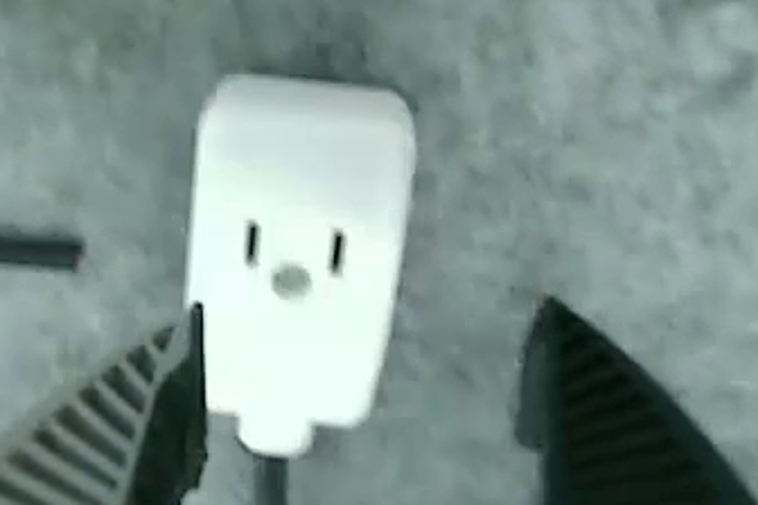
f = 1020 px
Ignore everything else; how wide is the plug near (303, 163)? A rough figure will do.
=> 3 centimetres
